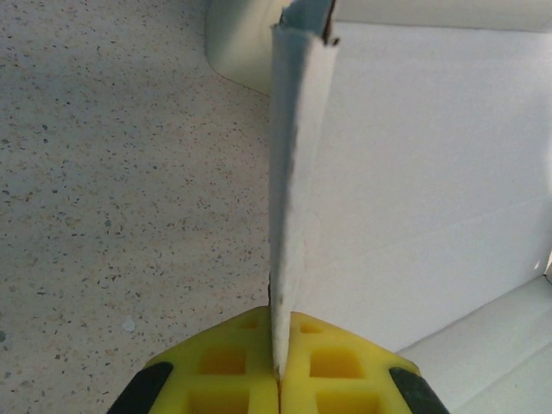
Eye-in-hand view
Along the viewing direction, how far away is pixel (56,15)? 28.9 cm
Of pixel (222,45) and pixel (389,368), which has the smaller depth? pixel (389,368)
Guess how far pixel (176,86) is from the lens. 32.9 cm
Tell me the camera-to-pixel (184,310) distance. 23.5 cm
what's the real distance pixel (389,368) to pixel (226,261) 22.0 cm
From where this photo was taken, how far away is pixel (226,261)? 27.2 cm
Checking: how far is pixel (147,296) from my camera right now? 22.6 cm
